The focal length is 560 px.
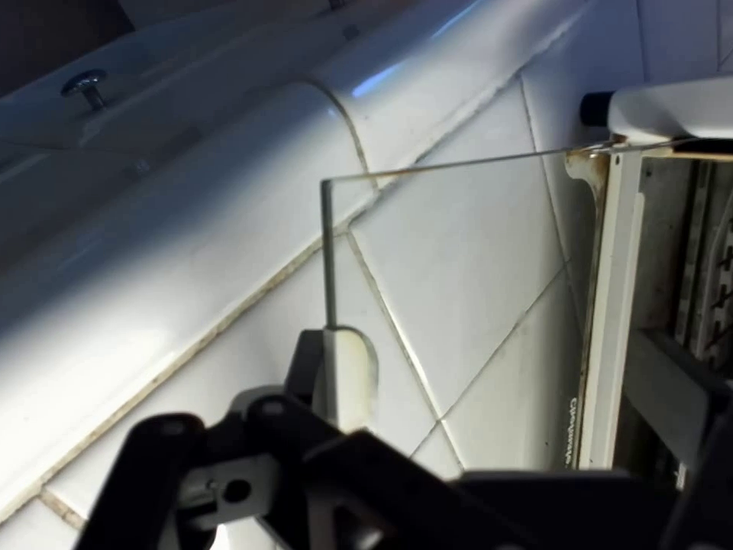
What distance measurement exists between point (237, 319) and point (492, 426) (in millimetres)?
158

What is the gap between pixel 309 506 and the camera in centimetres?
9.6

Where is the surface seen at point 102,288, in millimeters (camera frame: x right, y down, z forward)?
(-64, 3, 137)

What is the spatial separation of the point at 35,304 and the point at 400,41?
141 mm

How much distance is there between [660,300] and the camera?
1.053 ft

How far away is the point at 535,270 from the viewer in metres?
0.271

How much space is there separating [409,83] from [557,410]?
0.211m

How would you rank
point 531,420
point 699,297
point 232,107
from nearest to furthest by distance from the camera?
point 232,107 < point 531,420 < point 699,297

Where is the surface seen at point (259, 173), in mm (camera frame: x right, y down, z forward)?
(-30, -29, 161)

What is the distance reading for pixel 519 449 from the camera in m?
0.295

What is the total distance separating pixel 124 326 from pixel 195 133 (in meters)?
0.061

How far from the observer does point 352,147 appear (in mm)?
181

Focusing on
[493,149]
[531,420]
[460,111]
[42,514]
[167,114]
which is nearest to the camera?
[42,514]

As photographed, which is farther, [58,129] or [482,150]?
[58,129]

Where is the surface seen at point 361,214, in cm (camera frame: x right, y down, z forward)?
(-0.2, -2.1, 18.9)

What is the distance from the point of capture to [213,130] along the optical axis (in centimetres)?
16.3

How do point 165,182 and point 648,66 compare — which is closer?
point 165,182

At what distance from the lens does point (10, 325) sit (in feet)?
0.420

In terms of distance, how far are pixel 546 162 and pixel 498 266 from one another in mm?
56

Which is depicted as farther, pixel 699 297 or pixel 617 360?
pixel 699 297

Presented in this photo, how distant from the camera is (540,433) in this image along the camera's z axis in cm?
30.8

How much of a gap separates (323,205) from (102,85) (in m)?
0.307

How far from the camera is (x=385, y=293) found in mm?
205
